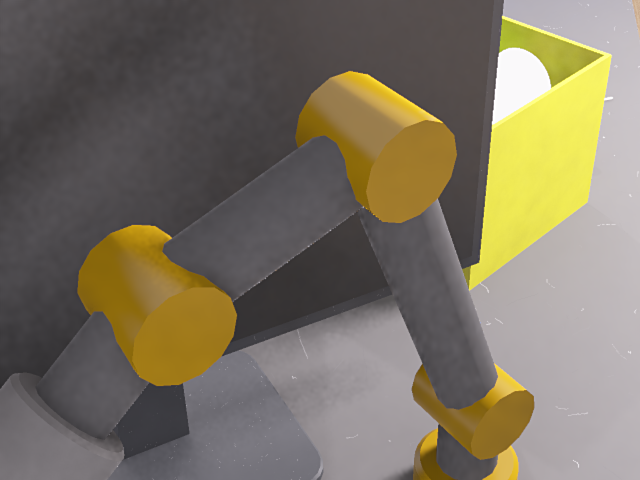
Question: How far does the spot at (588, 306) lie from the point of view of this shot? (in inches) Roughly is fine.
Answer: 38 in

Question: Along the viewing direction, how far away is the spot at (41, 177)? (in inches) Roughly is fine.
Answer: 25 in

Question: Report the point-to-point distance between the spot at (336, 123) and the spot at (155, 2). (in inches) Roughly is fine.
Answer: 6 in

Question: I'd like to know which is nearer the camera: the spot at (489, 425) or the spot at (336, 123).
Answer: The spot at (336, 123)

Question: What distance is the spot at (555, 371) from the camera at? (in inches) Roughly is fine.
Answer: 35 in

Question: Looking at this photo, what's the depth of the spot at (155, 2)? (in inches) Roughly is fine.
Answer: 24 in

Question: What's the distance to the spot at (46, 472) from the camera position? (in inches) Roughly is fine.
Answer: 20 in

Question: If you stretched a string from the spot at (46, 472) straight to the spot at (489, 425), how long would it be? (in inches) Roughly is fine.
Answer: 13 in

